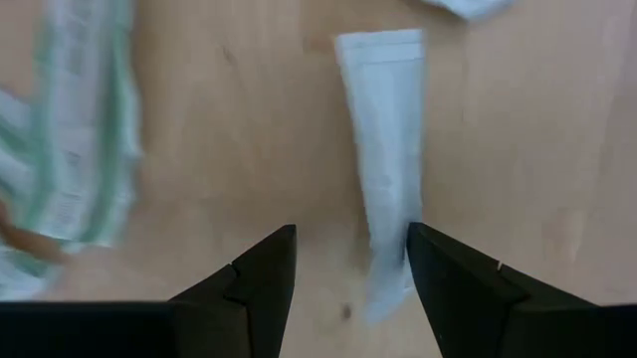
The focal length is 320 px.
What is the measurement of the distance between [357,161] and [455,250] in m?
0.040

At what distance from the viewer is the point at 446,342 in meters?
0.081

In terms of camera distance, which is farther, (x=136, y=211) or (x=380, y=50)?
(x=136, y=211)

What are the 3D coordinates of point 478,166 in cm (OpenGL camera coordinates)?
(5.2, 0.5, -10.5)

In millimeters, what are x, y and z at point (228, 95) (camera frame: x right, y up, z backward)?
(-28, 27, -100)

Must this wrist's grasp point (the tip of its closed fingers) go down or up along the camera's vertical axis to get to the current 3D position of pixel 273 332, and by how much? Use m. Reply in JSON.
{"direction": "down", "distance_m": 0.017}

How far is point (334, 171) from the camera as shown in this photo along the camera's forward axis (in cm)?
10.6

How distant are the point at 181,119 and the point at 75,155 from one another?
0.035 meters

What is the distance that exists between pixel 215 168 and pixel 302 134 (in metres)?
0.031

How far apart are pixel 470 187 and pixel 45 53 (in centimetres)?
13.9

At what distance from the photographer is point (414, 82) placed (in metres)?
0.094

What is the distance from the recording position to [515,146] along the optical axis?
10.3 cm

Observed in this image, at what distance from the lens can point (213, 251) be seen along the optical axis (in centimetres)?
11.5

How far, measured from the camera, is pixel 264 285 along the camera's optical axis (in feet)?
0.221

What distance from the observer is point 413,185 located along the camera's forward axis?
10.5cm

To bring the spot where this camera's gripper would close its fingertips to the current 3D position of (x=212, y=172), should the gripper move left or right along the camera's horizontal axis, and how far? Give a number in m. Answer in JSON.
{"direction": "left", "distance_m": 0.046}

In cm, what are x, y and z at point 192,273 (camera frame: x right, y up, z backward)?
(-4.6, -3.4, -11.8)

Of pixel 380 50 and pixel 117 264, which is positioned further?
pixel 117 264

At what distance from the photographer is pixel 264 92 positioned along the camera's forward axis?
3.93 inches

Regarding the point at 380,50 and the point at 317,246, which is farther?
the point at 317,246

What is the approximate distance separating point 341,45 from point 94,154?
84 mm

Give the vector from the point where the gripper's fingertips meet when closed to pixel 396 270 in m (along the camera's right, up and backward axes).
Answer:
(0.017, -0.013, -0.004)

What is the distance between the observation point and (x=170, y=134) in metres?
0.104

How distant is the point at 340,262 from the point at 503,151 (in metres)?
0.066

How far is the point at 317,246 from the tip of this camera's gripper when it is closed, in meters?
0.013
